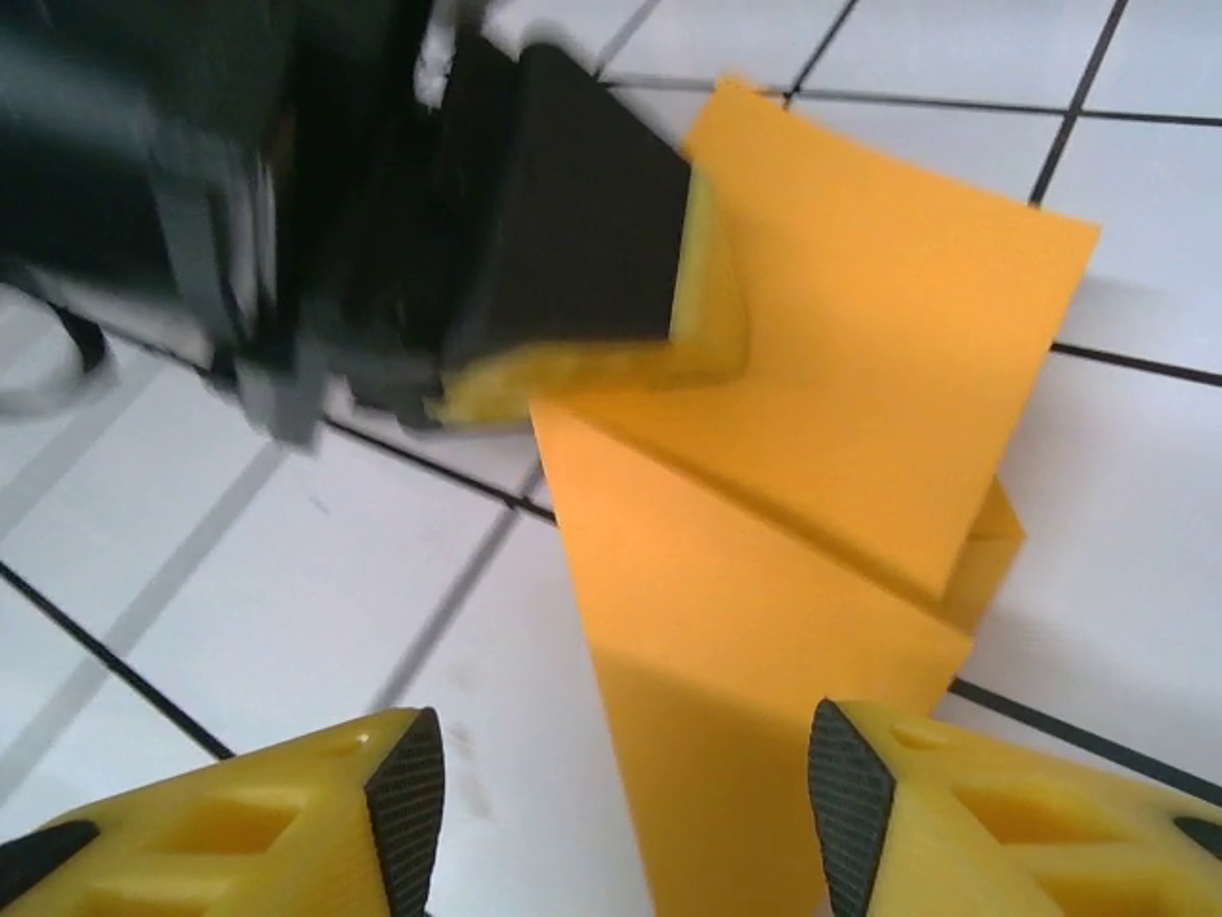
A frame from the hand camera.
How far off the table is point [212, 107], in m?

~0.147 meters

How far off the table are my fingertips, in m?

~0.085 meters

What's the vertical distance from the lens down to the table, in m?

~0.179 meters

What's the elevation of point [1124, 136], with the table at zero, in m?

~0.000 meters

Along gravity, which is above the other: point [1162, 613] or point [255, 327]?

point [255, 327]

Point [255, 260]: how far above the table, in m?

~0.128 meters

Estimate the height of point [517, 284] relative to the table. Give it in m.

~0.106 meters

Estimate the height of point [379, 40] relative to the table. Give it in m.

~0.141 meters

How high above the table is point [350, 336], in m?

~0.112 meters

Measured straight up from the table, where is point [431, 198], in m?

~0.114 meters

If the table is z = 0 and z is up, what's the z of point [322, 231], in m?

~0.121 meters

